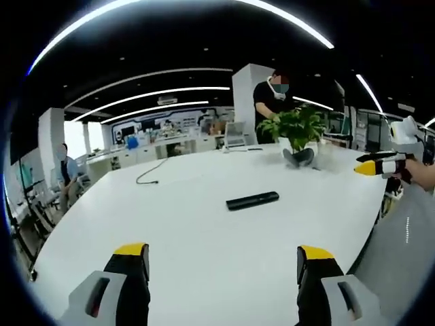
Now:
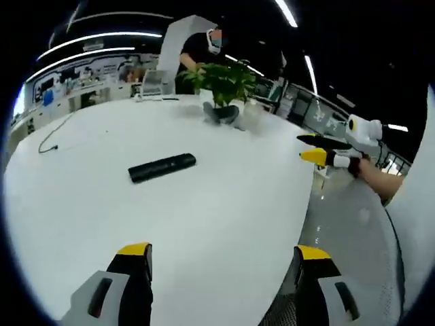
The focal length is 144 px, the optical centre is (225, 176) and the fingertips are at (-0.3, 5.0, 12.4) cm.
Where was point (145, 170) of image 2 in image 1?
[239, 202]
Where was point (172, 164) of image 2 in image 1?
[261, 199]
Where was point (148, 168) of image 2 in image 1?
[242, 201]
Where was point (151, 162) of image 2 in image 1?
[244, 197]
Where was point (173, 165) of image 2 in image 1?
[261, 199]
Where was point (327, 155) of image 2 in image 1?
[375, 164]
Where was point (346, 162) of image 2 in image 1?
[392, 166]
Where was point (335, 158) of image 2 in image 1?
[383, 165]
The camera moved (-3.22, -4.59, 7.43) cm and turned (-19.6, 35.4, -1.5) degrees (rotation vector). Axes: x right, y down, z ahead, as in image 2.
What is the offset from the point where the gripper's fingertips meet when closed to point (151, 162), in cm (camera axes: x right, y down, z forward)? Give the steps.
Same point in image 1: (244, 197)
Lens distortion: too large to triangulate
Depth: about 26.8 cm
Right of the camera: about -15.0 cm
Down from the camera: about -2.8 cm
From the fingertips = (right, down, depth) - fingertips = (-15.0, -2.8, 26.8) - (-0.3, 5.0, 12.4) = (-14.7, -7.8, 14.4) cm
Would closing now pinch that exact spot? no
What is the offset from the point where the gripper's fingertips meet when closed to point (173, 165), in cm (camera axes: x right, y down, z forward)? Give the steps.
Same point in image 1: (261, 199)
Lens distortion: too large to triangulate
Depth: about 28.5 cm
Right of the camera: about -10.6 cm
Down from the camera: about -2.3 cm
From the fingertips = (right, down, depth) - fingertips = (-10.6, -2.3, 28.5) - (-0.3, 5.0, 12.4) = (-10.3, -7.3, 16.1) cm
Would closing now pinch that exact spot? no
